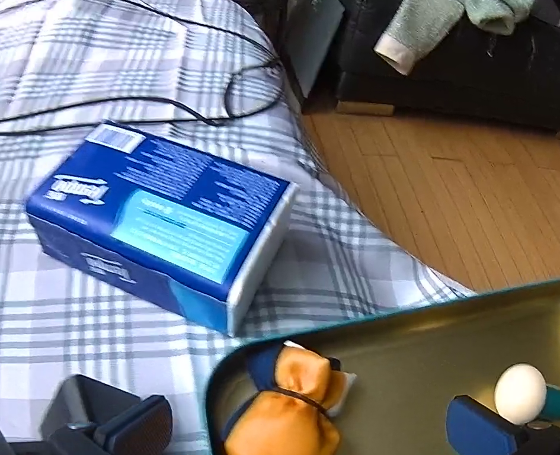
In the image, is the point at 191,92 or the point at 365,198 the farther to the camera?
the point at 365,198

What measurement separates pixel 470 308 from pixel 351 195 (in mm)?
663

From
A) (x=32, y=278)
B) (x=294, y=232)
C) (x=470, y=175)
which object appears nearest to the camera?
(x=32, y=278)

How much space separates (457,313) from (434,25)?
0.81m

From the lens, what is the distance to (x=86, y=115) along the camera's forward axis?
39.5 cm

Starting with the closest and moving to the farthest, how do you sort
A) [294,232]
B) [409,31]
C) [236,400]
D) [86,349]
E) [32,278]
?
[236,400] < [86,349] < [32,278] < [294,232] < [409,31]

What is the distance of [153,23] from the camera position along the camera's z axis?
523 millimetres

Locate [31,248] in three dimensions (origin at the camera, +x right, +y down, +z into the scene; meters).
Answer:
(-0.188, 0.010, 0.297)

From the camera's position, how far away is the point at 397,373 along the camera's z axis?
0.855ft

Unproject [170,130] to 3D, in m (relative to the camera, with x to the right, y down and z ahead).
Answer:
(-0.096, -0.087, 0.377)

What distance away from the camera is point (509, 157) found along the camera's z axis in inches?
44.07

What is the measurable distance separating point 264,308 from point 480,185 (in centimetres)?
89.7

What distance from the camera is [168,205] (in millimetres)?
259

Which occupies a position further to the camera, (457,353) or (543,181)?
(543,181)

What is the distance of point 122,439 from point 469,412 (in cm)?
9.5

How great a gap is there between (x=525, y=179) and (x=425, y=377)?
1016 millimetres

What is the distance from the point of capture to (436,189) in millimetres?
979

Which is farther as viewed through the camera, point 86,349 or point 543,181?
point 543,181

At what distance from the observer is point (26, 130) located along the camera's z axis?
14.62 inches

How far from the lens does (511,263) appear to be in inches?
34.32

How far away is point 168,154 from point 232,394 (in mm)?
158

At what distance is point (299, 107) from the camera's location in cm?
108.2

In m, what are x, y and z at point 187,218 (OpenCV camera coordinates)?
(-0.054, -0.006, 0.255)
